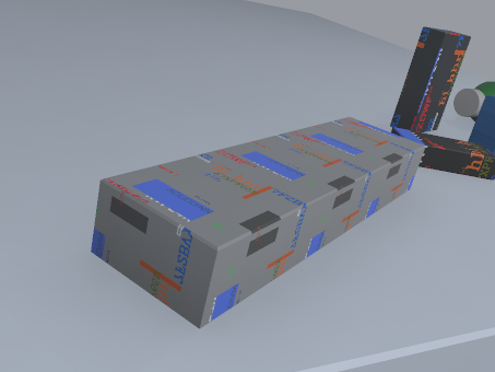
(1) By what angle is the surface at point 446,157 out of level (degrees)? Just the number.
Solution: 90
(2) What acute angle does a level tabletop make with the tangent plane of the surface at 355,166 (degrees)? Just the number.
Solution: 0
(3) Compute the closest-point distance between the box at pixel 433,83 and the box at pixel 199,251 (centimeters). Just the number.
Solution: 13.7
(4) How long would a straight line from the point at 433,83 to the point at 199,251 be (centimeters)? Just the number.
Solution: 36.0
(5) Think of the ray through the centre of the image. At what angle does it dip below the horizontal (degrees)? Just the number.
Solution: 24
